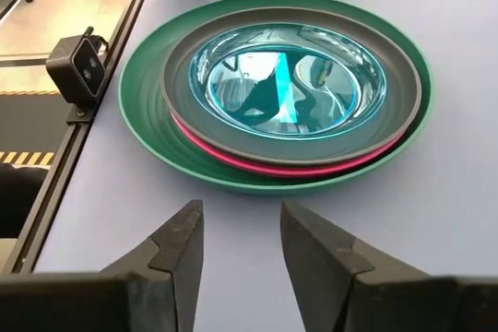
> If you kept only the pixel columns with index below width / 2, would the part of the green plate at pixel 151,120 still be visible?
yes
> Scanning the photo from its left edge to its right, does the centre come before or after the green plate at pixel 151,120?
after
